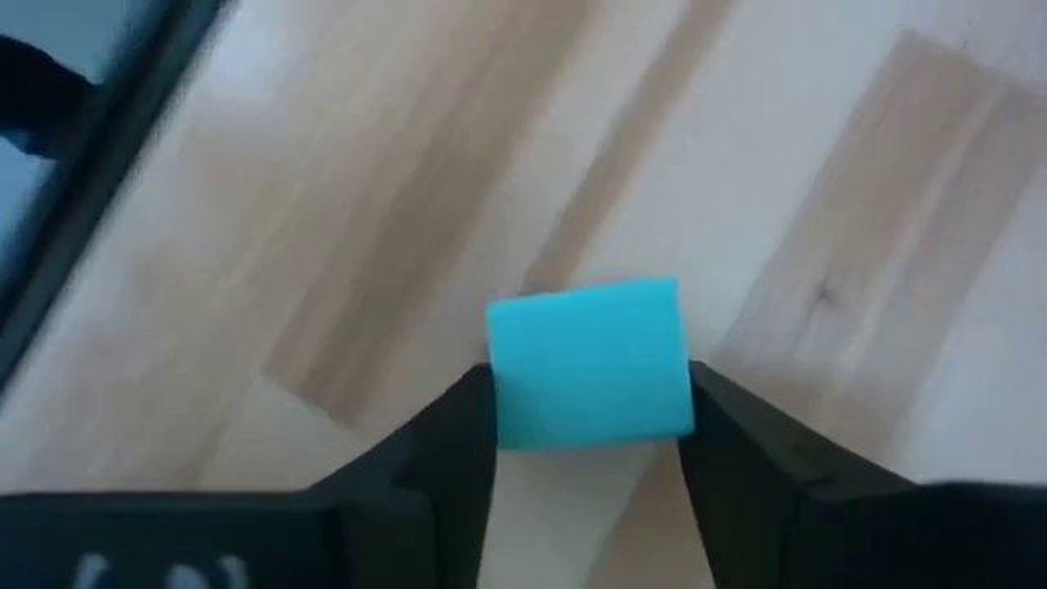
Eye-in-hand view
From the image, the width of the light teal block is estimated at 3.4cm.
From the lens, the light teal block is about 9.5cm away.
